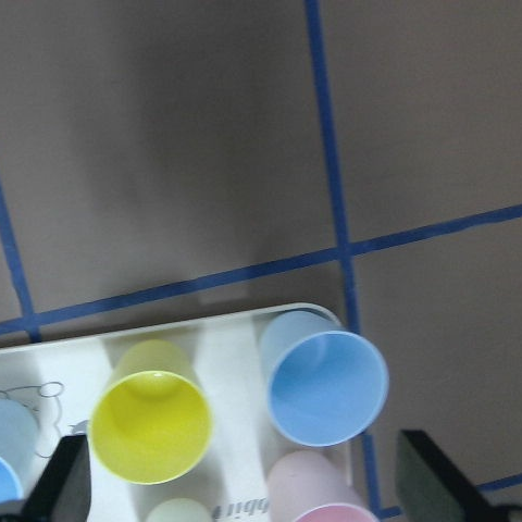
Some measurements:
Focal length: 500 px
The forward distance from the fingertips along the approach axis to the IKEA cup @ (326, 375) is 20.3 cm.
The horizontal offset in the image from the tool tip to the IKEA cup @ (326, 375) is 7.7 cm to the right.
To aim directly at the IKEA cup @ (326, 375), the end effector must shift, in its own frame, down.
